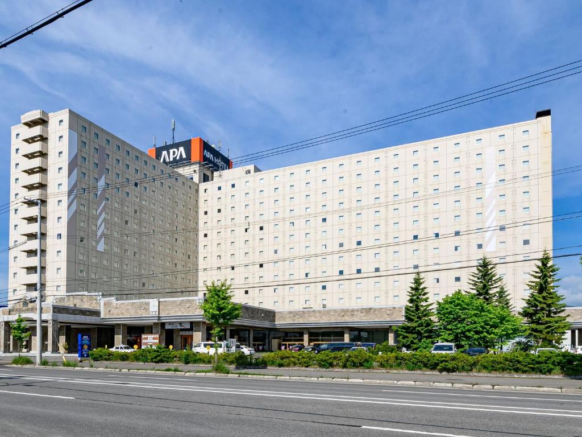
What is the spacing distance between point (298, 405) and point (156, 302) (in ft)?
173

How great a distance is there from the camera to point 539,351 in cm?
3133

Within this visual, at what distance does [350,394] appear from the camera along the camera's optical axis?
19344 millimetres

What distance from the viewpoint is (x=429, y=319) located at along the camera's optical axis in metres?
59.0

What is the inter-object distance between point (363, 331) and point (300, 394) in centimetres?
6072

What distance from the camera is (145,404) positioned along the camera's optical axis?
16.0 metres

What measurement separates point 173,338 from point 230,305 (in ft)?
120

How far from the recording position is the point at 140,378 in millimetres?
28406

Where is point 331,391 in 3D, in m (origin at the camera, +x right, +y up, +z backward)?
(1.57, -6.77, -20.94)

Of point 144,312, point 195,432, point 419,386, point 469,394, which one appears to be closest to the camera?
point 195,432

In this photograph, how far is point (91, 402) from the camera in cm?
1677

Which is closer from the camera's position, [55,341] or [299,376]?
[299,376]

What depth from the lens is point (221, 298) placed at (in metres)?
37.0

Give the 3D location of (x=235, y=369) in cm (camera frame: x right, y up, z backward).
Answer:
(-369, -1000, -3550)

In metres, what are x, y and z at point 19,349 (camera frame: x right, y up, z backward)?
(-36.38, -17.45, -71.38)

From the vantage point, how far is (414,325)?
5925 centimetres

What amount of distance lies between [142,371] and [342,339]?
46.6 meters

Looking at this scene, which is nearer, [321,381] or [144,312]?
[321,381]

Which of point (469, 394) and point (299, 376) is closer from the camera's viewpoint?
point (469, 394)

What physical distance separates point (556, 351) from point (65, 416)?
2540 cm

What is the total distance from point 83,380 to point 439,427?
19.8 metres

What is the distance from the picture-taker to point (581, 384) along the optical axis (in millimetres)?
23984

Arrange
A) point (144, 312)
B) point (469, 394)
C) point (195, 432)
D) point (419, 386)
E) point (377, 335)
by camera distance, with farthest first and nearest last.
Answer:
point (377, 335), point (144, 312), point (419, 386), point (469, 394), point (195, 432)
